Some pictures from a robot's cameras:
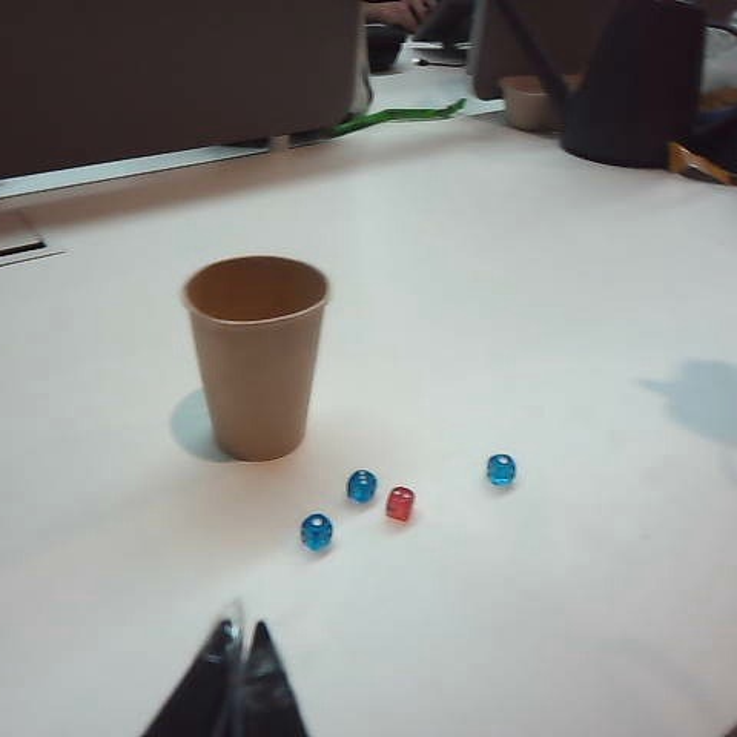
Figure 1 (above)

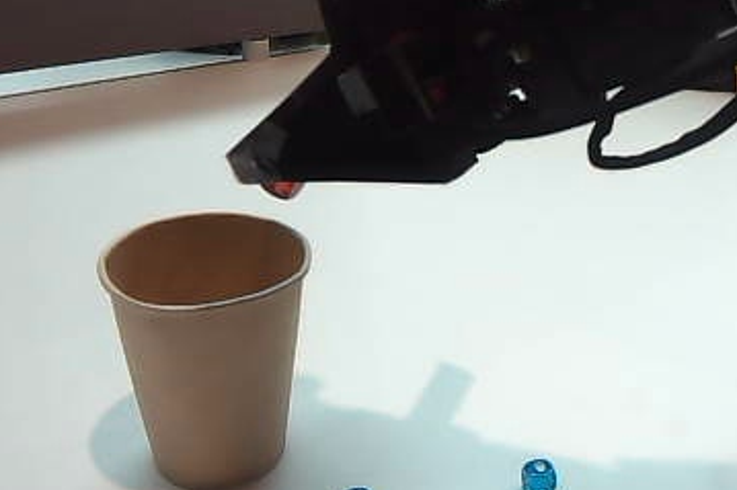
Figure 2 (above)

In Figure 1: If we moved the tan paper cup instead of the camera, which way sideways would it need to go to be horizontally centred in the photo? Right.
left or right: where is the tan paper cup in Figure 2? Left.
